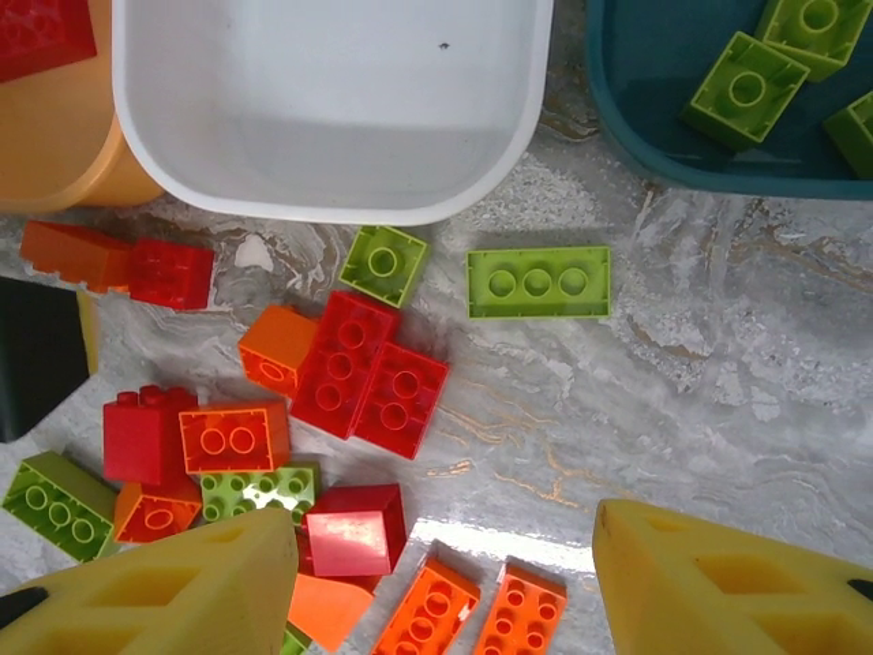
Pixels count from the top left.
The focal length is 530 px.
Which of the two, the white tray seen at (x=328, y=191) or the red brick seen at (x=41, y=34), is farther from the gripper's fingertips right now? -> The red brick.
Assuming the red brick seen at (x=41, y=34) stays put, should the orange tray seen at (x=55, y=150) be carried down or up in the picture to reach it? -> Up.
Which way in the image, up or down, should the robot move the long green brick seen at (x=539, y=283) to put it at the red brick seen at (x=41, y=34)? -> Up.
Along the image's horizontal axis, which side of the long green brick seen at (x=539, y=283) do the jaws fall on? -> Left.
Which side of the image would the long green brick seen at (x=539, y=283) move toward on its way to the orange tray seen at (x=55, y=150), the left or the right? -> Left.
